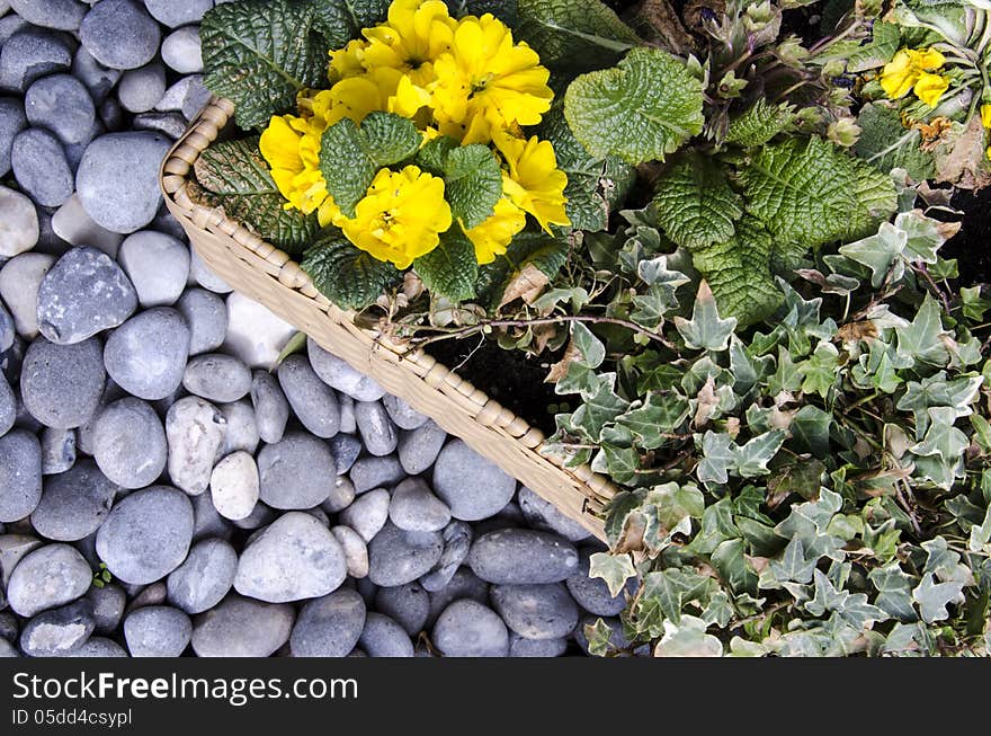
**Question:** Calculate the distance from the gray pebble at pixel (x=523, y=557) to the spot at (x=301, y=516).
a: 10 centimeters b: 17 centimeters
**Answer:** a: 10 centimeters

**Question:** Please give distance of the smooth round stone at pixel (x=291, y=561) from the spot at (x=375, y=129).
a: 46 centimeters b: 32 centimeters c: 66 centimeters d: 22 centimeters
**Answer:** d: 22 centimeters

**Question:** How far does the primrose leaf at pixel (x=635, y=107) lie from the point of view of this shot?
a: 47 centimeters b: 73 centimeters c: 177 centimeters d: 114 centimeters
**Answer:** a: 47 centimeters

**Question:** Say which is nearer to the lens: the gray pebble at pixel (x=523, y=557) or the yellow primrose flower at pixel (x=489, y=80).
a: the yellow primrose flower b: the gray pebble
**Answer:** a: the yellow primrose flower

